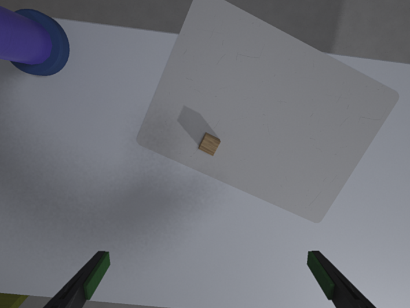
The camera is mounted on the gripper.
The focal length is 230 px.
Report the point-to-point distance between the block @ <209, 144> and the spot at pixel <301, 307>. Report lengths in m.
0.392
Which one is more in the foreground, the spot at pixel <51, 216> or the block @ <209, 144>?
block @ <209, 144>
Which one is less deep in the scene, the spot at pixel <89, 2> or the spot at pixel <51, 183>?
spot at pixel <51, 183>
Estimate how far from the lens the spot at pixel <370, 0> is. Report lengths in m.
1.063
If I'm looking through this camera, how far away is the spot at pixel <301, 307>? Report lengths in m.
0.479
